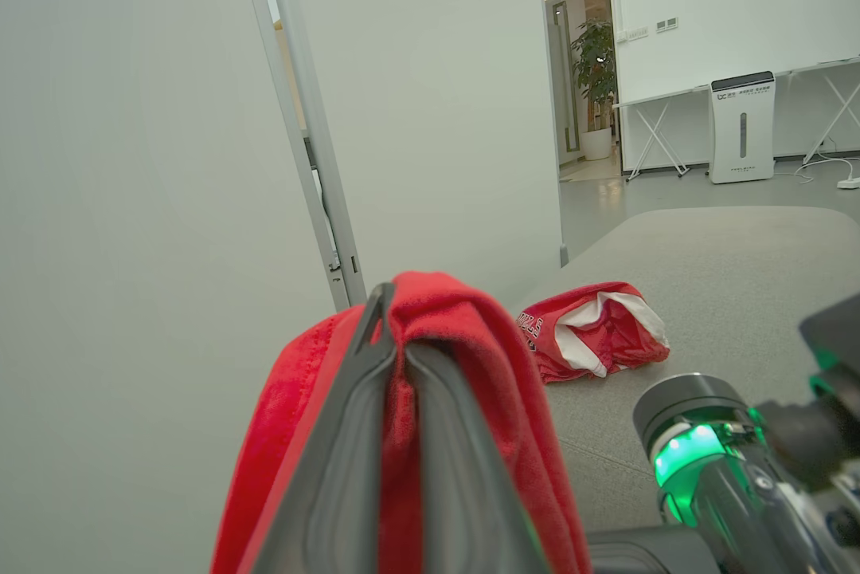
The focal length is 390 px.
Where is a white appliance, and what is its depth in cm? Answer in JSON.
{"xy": [740, 94], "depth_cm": 259.1}
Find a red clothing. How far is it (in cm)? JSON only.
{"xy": [442, 312], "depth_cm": 8.1}
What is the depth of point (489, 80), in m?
1.064
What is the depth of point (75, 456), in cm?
49.5
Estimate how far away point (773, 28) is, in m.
2.600
